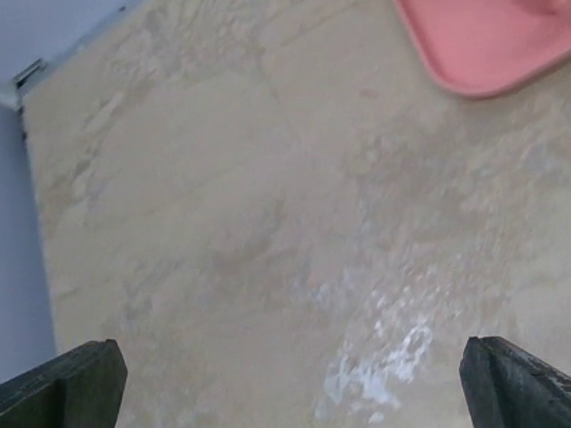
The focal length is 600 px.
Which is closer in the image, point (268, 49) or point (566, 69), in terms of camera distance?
point (566, 69)

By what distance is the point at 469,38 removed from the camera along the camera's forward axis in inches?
12.96

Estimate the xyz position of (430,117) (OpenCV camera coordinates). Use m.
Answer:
(0.081, -0.054, 0.333)

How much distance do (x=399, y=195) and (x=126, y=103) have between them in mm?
243

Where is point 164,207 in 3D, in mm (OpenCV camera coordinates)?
(-83, -4, 420)

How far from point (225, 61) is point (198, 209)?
0.107 m

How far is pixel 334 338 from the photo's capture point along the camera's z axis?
327mm

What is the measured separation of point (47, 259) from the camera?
470mm

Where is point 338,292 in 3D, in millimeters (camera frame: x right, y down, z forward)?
(30, 45, 333)

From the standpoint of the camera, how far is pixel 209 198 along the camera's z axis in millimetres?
400

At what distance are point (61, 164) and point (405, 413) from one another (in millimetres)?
340

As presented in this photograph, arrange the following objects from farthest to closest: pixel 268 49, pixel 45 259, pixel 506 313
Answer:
1. pixel 45 259
2. pixel 268 49
3. pixel 506 313

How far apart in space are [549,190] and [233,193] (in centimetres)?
19.4

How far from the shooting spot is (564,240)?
27.7cm

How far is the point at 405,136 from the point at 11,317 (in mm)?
327

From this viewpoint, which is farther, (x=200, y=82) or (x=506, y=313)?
(x=200, y=82)

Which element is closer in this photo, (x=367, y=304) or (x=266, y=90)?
(x=367, y=304)

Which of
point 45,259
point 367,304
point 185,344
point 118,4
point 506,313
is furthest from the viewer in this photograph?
point 118,4

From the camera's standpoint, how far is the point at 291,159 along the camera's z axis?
1.228ft

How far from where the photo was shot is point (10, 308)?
46.7cm

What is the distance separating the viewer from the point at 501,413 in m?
0.121

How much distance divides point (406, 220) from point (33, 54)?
0.402m

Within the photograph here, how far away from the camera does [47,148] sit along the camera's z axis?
50.6 cm
